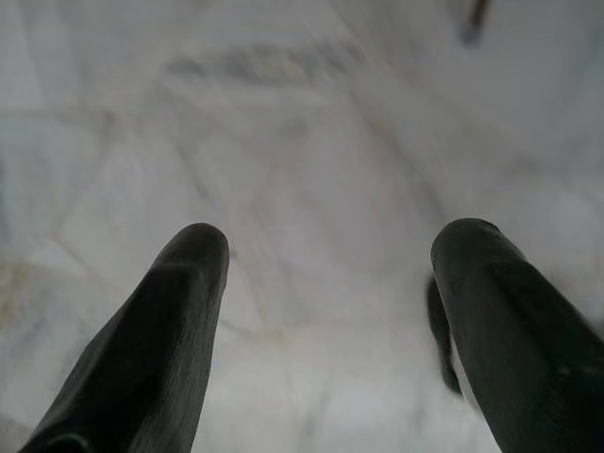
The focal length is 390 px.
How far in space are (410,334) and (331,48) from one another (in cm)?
51.7

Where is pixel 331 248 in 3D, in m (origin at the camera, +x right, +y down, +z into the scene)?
(0.044, 0.037, 0.643)

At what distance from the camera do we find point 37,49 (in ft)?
2.77

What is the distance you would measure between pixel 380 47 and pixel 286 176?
281mm

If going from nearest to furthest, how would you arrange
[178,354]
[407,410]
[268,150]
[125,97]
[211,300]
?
[178,354] → [211,300] → [407,410] → [268,150] → [125,97]

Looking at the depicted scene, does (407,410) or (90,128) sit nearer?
(407,410)

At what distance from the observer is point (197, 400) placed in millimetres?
79

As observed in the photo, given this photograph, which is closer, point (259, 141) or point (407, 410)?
point (407, 410)

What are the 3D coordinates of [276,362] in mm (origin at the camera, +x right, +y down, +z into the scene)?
(-47, 229, 642)

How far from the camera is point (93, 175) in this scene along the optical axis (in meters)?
0.80

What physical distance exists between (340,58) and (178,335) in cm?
70.6

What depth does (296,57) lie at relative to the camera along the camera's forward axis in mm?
715

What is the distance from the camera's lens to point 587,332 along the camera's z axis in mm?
61

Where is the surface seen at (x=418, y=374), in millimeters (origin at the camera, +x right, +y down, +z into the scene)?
(180, 235, 610)

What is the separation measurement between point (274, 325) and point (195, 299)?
59.8 cm

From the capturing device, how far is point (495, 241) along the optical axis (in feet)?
0.28

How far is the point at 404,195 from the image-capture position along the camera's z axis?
63.3 cm

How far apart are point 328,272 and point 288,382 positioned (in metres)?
0.20

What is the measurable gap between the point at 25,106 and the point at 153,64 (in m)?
0.30

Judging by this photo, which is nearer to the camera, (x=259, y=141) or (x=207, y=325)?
(x=207, y=325)

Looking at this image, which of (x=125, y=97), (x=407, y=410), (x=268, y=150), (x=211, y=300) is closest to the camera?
(x=211, y=300)

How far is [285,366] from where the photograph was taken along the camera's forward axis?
2.100 feet

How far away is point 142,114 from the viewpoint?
0.80 m
